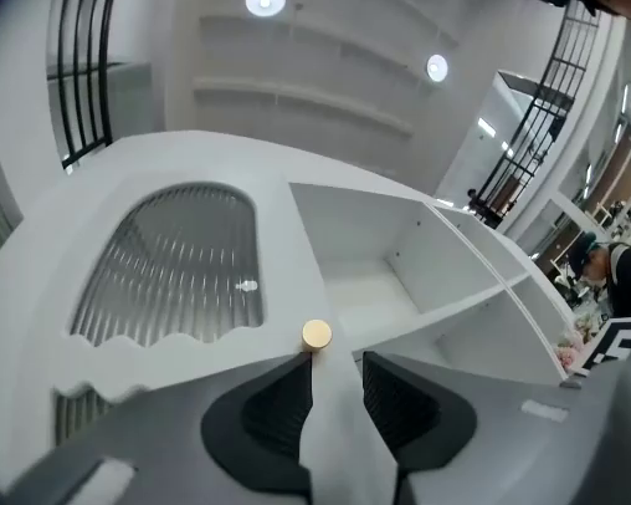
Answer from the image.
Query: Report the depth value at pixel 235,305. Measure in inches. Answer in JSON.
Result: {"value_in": 5.7}
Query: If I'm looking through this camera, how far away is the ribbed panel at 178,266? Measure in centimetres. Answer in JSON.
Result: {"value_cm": 15.8}
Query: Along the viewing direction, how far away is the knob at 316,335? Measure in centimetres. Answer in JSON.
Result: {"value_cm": 11.8}
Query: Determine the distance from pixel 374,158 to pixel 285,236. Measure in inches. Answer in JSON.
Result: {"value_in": 207.6}
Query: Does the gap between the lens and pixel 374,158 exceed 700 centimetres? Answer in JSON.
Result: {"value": false}
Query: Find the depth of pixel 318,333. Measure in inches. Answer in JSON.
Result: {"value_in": 4.7}
